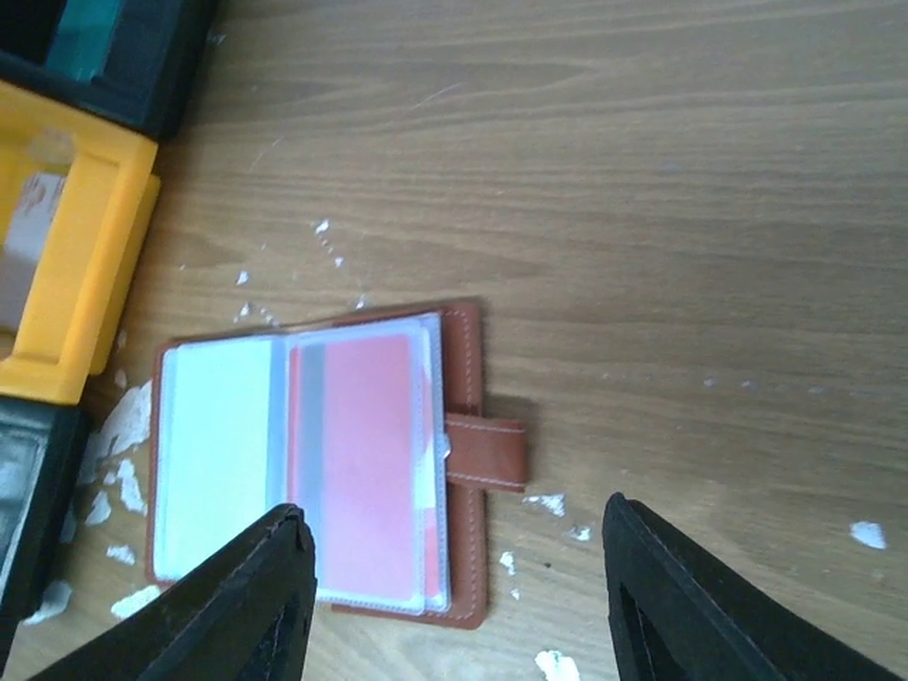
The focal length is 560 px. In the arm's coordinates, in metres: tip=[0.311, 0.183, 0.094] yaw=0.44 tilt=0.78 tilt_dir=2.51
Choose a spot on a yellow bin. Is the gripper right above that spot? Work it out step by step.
Yellow bin: pixel (61, 341)
Going straight down, the gripper lands at: (575, 500)
Gap right in the picture ≈ -0.204 m
Gap up in the picture ≈ 0.063 m
Picture right, in the arm's axes = (cos(yaw), sin(yaw)) = (cos(0.44), sin(0.44)) = (0.905, 0.426)
Picture up, in the arm's axes = (-sin(yaw), cos(yaw)) = (-0.426, 0.905)
Move = gap right × picture right + gap up × picture up = -0.204 × (0.905, 0.426) + 0.063 × (-0.426, 0.905) = (-0.211, -0.030) m
Goal = tip + move = (0.311, 0.183) + (-0.211, -0.030) = (0.100, 0.153) m
Distance to move = √((-0.211)² + (-0.030)²) = 0.213 m
Lined up (within 0.02 m)? 0.213 ≥ 0.02, so no
